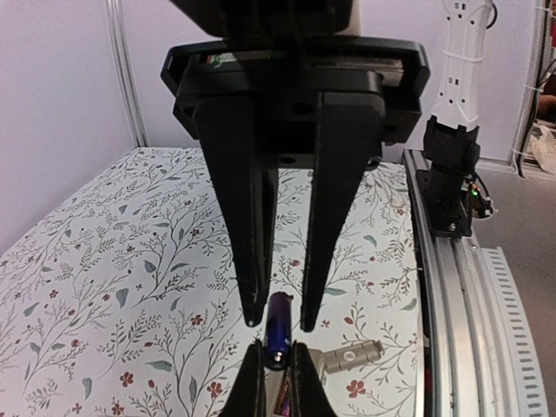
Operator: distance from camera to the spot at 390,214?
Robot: 450 millimetres.
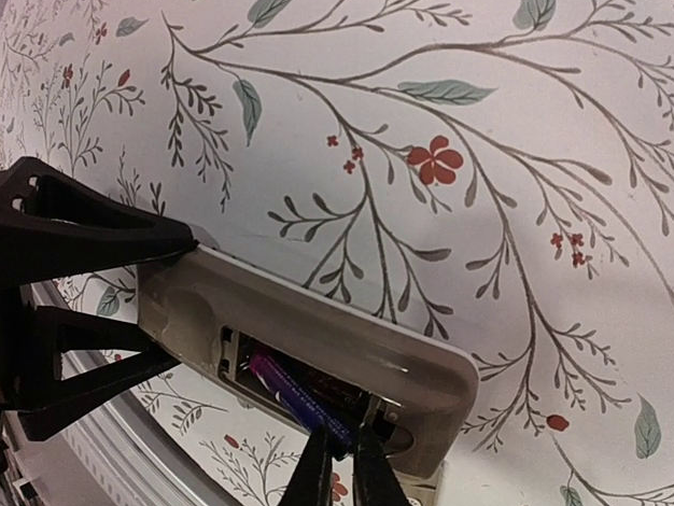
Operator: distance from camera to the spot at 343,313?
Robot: 104 millimetres.
